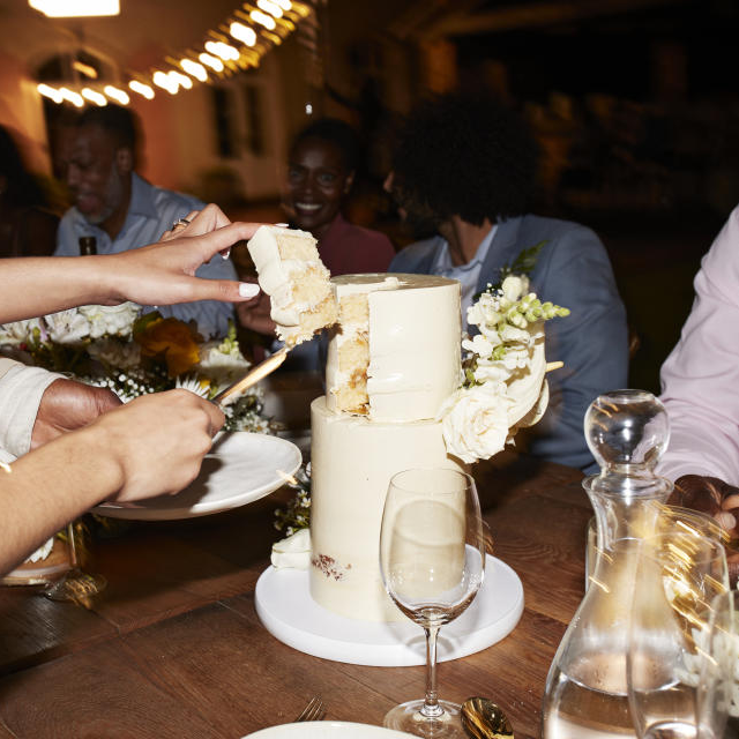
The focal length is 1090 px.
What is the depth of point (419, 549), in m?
0.80
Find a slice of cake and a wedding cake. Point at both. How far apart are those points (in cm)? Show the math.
Slice of cake: pixel (293, 282), depth ≈ 89.8 cm
Wedding cake: pixel (395, 398), depth ≈ 92.4 cm
Difference in the image plane ≈ 12.9 cm
Depth difference = 92.4 - 89.8 = 2.6 cm
Straight-line distance = sqrt(difference in the image plane^2 + depth difference^2) = sqrt(12.9^2 + 2.6^2) = 13.2 cm
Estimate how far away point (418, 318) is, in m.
0.91
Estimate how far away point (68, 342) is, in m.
1.34
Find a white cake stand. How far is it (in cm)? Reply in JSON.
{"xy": [386, 636], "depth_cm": 91.7}
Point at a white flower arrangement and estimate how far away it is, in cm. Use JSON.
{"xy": [132, 356], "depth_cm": 132.6}
